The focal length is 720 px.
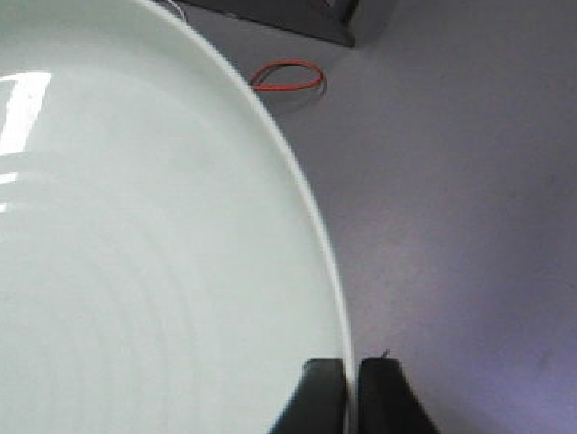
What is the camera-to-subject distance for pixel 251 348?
0.486ft

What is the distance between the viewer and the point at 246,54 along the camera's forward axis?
153.6 cm

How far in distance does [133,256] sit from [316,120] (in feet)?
4.109

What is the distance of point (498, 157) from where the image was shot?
1183mm

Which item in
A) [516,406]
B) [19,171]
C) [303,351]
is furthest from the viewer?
[516,406]

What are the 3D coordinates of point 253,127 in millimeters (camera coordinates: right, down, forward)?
(-7, -19, 154)

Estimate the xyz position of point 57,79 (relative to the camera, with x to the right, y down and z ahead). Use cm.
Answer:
(-5.3, -3.2, 17.5)

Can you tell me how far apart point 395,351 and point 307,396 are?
3.569 feet

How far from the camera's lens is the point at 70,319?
0.165 metres

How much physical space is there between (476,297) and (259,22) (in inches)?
29.98

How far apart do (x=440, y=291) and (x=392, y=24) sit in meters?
0.548

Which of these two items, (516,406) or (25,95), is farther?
(516,406)

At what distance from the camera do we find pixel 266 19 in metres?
1.482

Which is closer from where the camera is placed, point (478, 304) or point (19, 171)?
point (19, 171)

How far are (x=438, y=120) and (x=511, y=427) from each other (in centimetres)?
53.7

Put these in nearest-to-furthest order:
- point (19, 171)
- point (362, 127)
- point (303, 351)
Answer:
point (303, 351)
point (19, 171)
point (362, 127)

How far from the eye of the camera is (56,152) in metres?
0.173

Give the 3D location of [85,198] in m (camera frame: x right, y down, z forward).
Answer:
(-0.045, -0.004, 0.168)

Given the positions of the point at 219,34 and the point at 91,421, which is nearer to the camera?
the point at 91,421

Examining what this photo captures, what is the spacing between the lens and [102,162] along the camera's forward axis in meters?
0.168

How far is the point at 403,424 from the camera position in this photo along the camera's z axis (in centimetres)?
9.2

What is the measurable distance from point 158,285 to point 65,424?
3.6 cm

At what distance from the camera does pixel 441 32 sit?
4.340 ft
